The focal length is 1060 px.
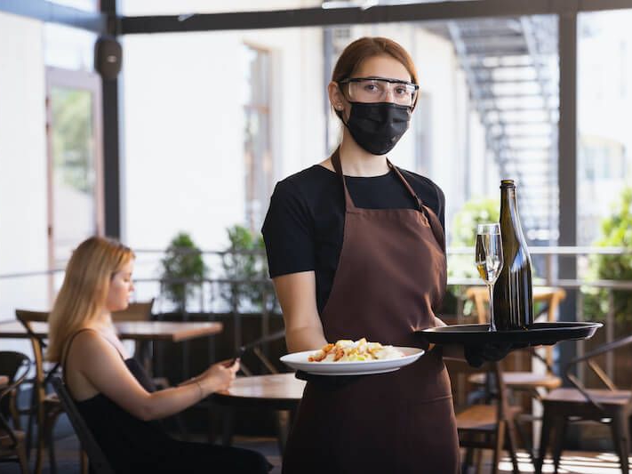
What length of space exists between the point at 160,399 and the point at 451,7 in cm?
355

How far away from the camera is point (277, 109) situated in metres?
12.5

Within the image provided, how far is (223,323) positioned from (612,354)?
86.7 inches

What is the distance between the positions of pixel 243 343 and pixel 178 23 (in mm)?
1938

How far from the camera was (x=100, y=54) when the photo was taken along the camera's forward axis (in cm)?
628

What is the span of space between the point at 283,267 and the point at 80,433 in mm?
1269

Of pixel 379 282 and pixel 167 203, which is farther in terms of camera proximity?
pixel 167 203

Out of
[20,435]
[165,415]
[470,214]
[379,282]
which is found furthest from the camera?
[470,214]

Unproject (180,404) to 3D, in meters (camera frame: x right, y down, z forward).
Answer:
(-0.39, 0.48, 3.05)

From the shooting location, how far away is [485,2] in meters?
5.81

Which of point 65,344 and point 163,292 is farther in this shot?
point 163,292

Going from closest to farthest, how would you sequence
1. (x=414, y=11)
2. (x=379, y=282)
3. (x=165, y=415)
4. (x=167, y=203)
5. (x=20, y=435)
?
(x=379, y=282)
(x=165, y=415)
(x=20, y=435)
(x=414, y=11)
(x=167, y=203)

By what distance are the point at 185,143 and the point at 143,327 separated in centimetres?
555

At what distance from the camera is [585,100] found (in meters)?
13.6

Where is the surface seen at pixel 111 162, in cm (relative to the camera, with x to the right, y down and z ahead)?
(-128, -47, 666)

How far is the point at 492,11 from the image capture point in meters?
5.82

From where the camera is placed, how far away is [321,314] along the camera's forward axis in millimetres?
1908

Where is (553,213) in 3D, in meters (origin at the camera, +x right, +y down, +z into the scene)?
(2.90, -0.28, 12.87)

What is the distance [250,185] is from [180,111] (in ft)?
6.69

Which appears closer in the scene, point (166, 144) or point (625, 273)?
point (625, 273)

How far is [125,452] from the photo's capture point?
9.71ft

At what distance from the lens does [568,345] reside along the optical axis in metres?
5.68

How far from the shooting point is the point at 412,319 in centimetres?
192
